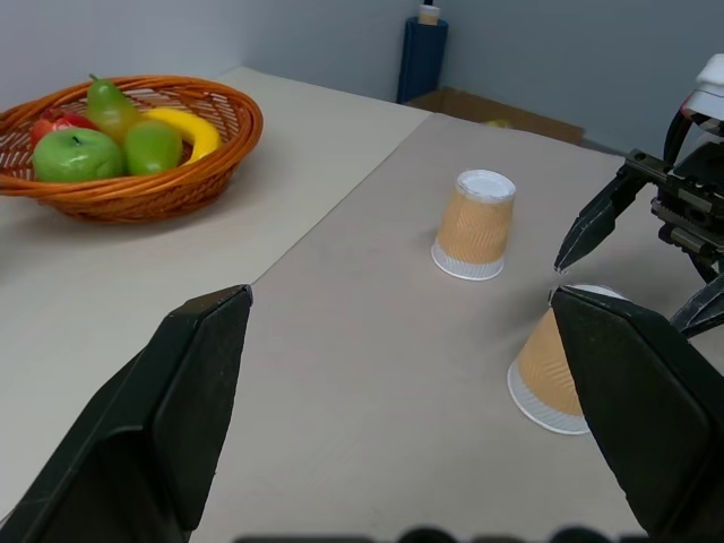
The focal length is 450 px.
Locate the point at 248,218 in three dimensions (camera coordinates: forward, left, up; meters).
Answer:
(0.455, 0.111, 0.056)

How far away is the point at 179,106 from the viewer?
560mm

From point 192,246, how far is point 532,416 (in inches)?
12.55

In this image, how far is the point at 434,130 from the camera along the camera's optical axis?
68.3 cm

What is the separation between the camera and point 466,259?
0.410 meters

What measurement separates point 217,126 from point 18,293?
11.27 inches

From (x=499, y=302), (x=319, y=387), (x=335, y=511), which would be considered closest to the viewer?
(x=335, y=511)

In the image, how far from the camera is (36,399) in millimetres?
294

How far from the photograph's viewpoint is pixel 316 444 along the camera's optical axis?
0.281 m

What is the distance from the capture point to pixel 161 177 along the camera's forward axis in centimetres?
39.4

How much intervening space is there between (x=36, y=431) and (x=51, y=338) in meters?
0.080

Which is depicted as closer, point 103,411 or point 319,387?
point 103,411

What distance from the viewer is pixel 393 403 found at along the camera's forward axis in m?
0.306

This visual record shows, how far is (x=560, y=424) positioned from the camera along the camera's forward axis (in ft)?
0.963

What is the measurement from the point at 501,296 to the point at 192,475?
0.357 m

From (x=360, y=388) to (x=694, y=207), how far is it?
22.8cm

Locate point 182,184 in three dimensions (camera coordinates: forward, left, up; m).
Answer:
(0.412, 0.162, 0.082)

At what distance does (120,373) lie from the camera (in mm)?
66

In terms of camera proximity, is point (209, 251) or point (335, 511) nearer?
point (335, 511)

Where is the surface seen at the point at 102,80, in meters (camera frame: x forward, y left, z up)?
(0.495, 0.285, 0.216)

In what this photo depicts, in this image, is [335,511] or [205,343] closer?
[205,343]

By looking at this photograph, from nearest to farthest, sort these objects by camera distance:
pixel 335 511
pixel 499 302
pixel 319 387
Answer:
pixel 335 511
pixel 319 387
pixel 499 302
